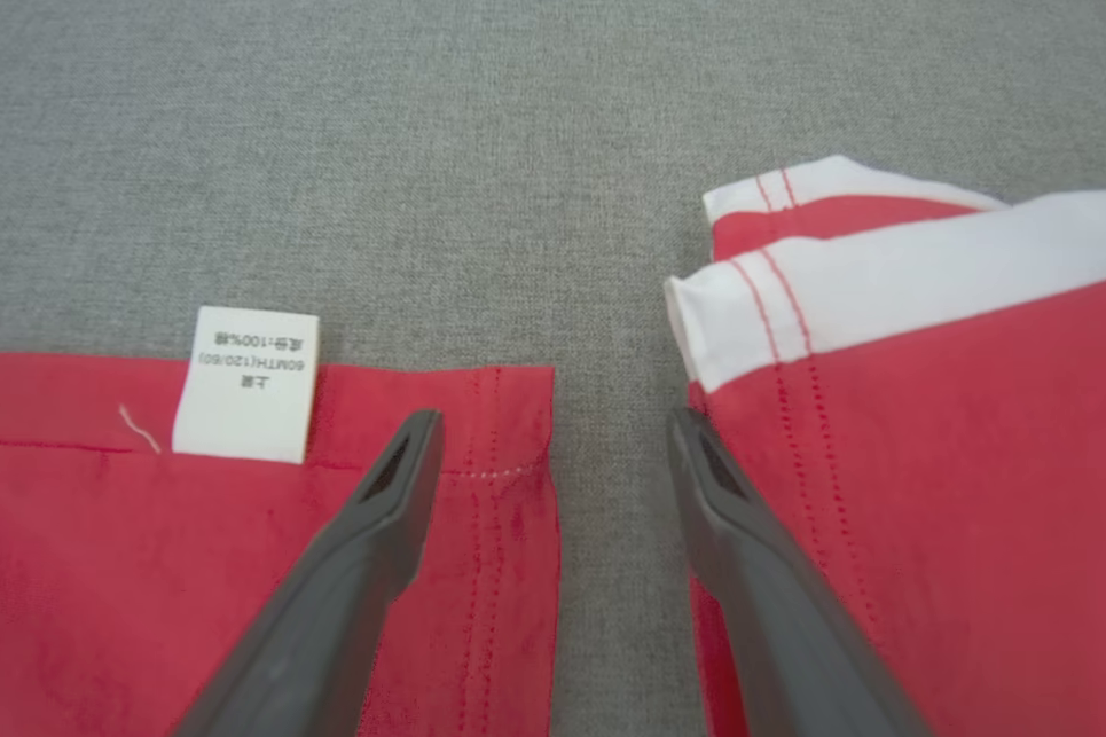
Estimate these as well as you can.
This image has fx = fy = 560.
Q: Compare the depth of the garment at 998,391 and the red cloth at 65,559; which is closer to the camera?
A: garment
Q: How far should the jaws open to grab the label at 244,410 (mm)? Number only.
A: 26
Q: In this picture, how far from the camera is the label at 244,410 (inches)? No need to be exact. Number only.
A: 5
